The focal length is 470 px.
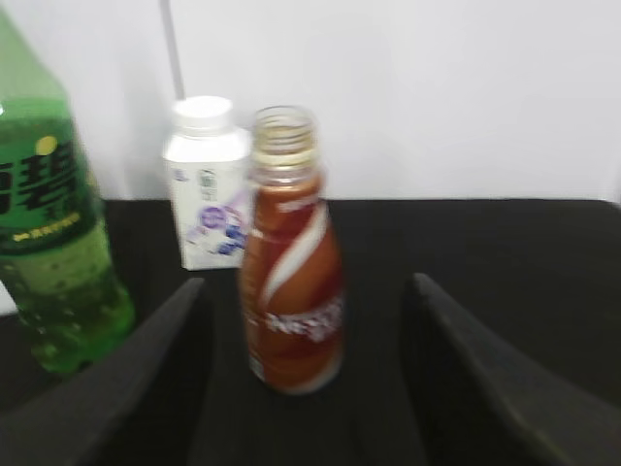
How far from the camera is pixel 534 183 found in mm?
479

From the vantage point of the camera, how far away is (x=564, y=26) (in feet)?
1.312

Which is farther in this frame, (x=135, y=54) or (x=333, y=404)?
(x=135, y=54)

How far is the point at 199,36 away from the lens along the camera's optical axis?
15.86 inches

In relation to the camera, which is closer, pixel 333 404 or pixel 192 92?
pixel 333 404

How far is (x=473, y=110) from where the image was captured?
44.0 centimetres

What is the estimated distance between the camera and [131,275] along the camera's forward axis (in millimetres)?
340

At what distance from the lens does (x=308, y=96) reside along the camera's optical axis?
0.432 m

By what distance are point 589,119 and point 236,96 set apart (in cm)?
32.6

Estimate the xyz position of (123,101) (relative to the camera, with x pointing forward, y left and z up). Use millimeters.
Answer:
(434, 171, 103)

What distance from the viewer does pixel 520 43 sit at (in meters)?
0.408

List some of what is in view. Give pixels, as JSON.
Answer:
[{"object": "coffee", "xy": [291, 282]}]

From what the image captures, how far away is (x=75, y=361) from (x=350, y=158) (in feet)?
0.971

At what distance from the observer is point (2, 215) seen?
0.200 m

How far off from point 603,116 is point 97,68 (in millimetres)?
457

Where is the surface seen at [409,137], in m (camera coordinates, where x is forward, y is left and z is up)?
(0.453, -0.092, 0.074)

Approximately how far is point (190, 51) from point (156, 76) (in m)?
0.039
